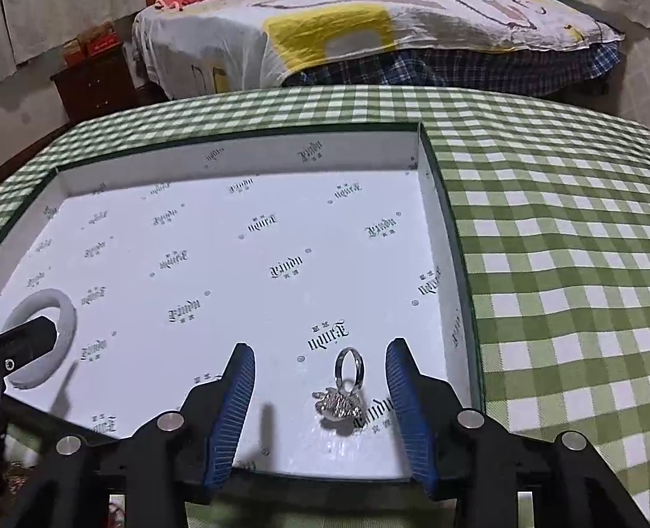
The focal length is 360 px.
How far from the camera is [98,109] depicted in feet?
5.437

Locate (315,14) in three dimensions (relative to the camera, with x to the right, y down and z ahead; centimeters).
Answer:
(-1.3, -37.1, 44.3)

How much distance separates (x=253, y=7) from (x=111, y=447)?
2.498ft

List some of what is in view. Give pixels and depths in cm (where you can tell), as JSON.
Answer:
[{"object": "sparkly ornament", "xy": [344, 392], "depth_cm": 13.6}, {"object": "bangle", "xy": [68, 321]}, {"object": "green checked tablecloth", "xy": [610, 293], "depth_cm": 15.5}, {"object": "box tray", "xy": [457, 293], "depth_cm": 13.7}]

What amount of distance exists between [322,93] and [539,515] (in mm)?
446

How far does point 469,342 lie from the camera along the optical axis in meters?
0.118

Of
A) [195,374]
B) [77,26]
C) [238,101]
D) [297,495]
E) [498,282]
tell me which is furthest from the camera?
[77,26]

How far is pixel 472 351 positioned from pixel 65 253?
0.900ft

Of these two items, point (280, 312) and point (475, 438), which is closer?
point (475, 438)

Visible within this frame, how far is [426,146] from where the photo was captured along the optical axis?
0.207m

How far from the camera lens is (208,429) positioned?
7.5cm

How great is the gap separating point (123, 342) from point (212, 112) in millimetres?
339

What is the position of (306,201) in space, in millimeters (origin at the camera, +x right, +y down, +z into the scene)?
(-12, -40, 228)

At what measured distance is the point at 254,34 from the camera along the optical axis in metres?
0.428

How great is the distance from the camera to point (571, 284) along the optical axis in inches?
6.41

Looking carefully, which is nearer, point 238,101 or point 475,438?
point 475,438

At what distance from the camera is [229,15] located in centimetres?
51.9

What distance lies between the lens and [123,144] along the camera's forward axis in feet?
1.262
